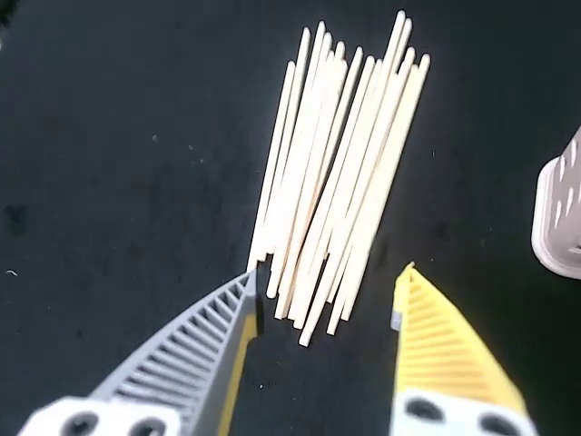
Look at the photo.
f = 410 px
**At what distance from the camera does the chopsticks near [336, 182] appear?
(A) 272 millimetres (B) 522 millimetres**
A

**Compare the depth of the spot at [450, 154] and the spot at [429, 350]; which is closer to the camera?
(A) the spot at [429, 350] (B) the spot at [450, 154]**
A

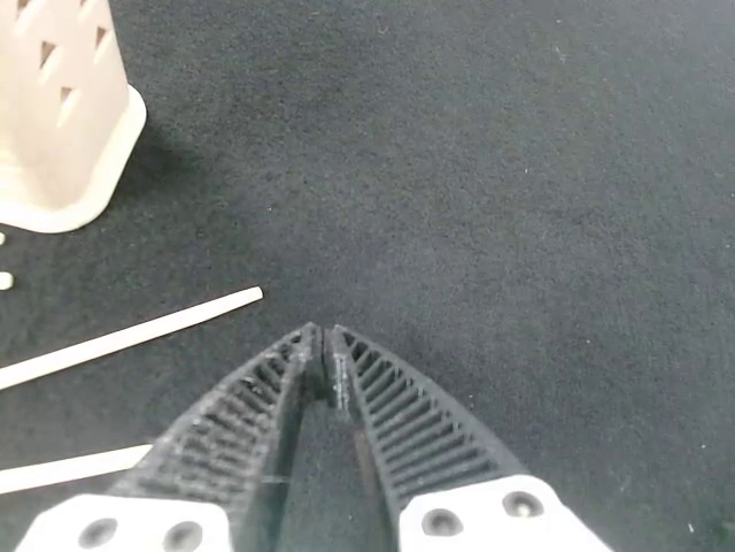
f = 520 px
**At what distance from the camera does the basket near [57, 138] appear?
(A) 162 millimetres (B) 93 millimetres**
A

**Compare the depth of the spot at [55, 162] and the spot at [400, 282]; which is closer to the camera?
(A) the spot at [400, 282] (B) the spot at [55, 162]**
B

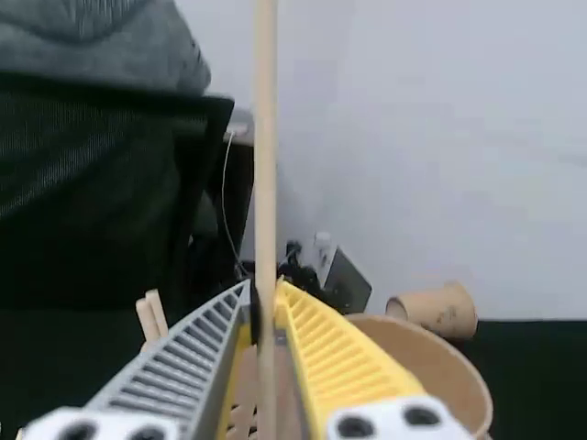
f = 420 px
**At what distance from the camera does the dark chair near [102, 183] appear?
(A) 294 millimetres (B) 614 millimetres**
B

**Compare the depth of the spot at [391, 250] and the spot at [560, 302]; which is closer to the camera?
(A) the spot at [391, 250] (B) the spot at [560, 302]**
B

